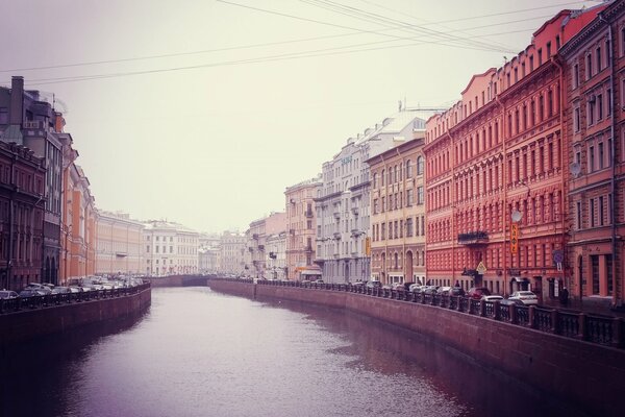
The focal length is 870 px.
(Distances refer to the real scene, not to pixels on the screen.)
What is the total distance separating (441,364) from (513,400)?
10428 millimetres

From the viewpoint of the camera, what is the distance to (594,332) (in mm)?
23859

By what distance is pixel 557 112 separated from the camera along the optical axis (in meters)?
51.6

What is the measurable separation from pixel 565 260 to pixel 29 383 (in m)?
31.2

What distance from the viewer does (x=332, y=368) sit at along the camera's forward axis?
39.2 m

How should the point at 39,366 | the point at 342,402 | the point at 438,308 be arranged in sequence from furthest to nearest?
the point at 438,308, the point at 39,366, the point at 342,402

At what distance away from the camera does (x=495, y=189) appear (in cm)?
6419

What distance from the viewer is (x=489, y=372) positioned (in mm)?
34188

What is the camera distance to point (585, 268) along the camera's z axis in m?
47.5

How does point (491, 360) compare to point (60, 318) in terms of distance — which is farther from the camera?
point (60, 318)

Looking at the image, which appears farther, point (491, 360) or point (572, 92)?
point (572, 92)

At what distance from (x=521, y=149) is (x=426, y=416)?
3456 cm

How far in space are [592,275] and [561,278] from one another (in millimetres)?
4209

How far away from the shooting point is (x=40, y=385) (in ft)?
108

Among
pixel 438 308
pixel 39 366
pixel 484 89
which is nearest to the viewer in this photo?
pixel 39 366

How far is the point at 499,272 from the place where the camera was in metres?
62.5

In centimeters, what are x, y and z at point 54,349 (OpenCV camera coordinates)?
(-1292, 707, 4375)

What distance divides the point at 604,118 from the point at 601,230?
5812mm

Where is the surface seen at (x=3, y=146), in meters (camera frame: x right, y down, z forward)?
(-21.75, -4.37, 61.50)

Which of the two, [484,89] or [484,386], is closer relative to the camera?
[484,386]

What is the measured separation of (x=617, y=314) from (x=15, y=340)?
86.1ft

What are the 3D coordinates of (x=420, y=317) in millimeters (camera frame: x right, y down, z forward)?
(6170, 6230, 49969)

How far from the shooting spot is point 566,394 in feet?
82.1
